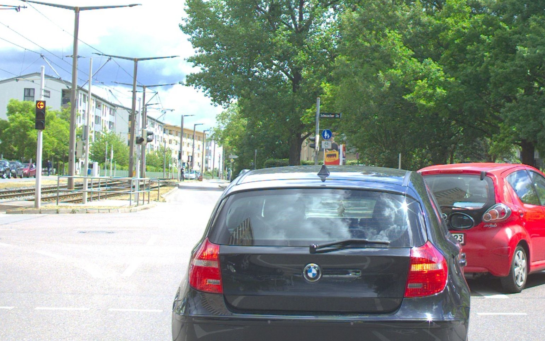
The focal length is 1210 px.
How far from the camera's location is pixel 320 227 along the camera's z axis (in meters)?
6.96

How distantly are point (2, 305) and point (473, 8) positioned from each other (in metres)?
36.5

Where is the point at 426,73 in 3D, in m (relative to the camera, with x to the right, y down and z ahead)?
(5.70, -3.54, 44.58)

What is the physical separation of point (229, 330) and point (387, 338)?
85cm

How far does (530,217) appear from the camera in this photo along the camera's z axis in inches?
522

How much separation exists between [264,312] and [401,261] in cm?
77

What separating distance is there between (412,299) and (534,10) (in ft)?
108

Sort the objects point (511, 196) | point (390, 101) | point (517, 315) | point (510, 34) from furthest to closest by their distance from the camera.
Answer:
1. point (390, 101)
2. point (510, 34)
3. point (511, 196)
4. point (517, 315)

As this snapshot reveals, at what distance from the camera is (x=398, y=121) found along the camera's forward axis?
53186 mm

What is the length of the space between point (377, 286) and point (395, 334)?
0.86 feet

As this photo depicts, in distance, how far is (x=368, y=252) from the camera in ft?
20.7

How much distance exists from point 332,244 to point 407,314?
56 centimetres

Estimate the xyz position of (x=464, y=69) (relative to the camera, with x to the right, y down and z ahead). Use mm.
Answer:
(7382, -3823, 46140)

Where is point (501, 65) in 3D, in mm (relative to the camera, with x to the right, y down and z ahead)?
(8018, -3643, 42178)

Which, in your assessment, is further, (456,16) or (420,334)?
(456,16)

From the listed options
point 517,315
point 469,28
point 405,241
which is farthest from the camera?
point 469,28

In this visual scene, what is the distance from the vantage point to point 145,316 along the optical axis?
1127 centimetres

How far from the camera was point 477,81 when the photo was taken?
44715mm

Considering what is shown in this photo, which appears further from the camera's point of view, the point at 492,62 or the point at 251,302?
the point at 492,62

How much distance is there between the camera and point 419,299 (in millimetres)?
6447

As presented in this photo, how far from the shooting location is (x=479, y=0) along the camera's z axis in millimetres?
46913

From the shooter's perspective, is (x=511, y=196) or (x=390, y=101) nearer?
(x=511, y=196)

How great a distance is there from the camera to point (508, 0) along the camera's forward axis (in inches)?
1765
